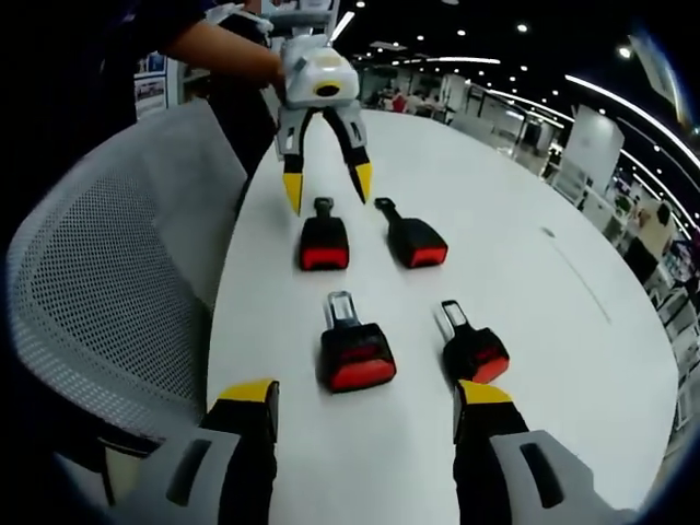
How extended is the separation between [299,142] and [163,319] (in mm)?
231

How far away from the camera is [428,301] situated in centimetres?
23.2

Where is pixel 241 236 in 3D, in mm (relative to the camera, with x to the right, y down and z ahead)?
(-152, -45, 275)

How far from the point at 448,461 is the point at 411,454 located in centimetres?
3.2

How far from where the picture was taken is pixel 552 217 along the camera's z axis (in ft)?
1.61

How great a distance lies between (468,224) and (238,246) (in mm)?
351

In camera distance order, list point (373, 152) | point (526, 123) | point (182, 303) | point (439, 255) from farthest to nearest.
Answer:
1. point (526, 123)
2. point (373, 152)
3. point (439, 255)
4. point (182, 303)

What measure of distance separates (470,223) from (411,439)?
341 millimetres

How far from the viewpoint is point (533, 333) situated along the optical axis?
21.1 cm

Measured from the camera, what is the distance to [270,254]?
25.7cm

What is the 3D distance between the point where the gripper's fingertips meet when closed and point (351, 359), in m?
0.03

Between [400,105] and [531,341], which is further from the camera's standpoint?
[400,105]

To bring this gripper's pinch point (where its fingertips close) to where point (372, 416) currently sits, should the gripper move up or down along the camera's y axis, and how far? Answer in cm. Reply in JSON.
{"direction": "down", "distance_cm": 4.7}

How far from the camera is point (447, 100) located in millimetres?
4050

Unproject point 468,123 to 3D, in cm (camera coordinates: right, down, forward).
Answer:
(79.6, -106.1, 127.5)

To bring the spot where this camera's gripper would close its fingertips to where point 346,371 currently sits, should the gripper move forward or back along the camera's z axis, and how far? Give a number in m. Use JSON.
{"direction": "forward", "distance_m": 0.025}

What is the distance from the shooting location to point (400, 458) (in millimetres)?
125

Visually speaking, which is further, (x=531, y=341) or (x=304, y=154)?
(x=304, y=154)

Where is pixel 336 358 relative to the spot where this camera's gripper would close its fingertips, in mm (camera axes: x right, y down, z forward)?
(-19, 0, 29)

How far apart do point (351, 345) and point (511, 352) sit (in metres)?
0.17

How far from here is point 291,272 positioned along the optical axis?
24.1cm

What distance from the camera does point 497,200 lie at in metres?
0.46

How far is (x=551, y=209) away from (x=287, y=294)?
0.80 metres

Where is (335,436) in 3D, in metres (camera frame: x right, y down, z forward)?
(-0.016, 0.119, 0.135)

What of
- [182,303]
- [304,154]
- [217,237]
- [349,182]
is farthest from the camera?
[304,154]

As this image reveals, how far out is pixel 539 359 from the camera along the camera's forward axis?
187mm

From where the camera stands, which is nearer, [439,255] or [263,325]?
[263,325]
